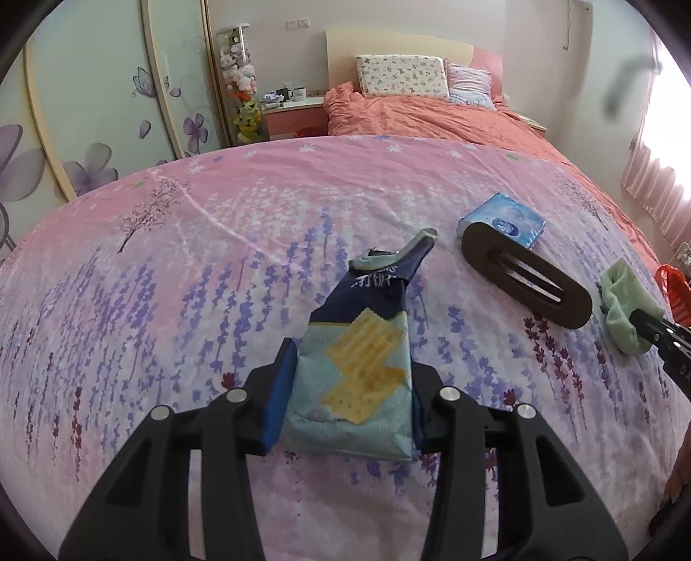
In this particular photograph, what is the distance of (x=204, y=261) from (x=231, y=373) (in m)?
0.093

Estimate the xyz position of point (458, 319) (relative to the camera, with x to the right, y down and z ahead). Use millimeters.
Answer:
(66, 21, 143)

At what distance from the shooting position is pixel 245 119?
1.603m

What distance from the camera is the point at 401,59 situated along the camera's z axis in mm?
1346

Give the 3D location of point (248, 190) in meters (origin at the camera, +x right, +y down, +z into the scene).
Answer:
(-0.095, -0.091, 0.240)

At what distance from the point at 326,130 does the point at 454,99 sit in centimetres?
97.5

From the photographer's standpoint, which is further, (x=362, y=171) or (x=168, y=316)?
(x=362, y=171)

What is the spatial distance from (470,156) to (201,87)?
192.4cm

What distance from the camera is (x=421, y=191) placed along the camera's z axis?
22.8 cm

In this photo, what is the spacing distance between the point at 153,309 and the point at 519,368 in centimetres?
23.7

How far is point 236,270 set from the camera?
0.172 meters

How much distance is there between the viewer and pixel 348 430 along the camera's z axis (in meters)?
0.074

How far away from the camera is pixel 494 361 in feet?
0.409

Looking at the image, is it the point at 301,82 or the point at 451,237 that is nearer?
the point at 451,237

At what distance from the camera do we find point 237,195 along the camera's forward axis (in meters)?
0.234

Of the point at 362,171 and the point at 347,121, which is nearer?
the point at 362,171

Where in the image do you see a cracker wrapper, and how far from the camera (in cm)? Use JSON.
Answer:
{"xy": [365, 358], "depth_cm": 9.0}

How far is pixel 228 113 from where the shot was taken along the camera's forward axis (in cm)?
165.4
